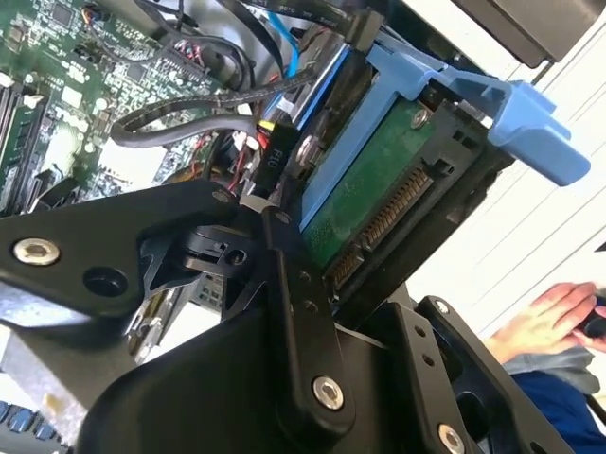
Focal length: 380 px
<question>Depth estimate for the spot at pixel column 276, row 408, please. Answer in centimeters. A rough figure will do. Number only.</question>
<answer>7</answer>
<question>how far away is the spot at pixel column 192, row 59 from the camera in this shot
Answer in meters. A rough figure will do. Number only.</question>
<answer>0.28</answer>
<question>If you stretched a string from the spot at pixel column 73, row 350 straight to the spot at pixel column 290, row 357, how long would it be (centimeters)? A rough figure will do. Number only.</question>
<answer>4</answer>
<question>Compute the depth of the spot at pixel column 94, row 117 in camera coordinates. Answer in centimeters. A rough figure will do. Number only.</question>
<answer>31</answer>
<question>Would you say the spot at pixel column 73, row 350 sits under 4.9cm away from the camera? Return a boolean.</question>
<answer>False</answer>
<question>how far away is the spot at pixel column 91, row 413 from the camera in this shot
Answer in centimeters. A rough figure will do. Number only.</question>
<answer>5</answer>
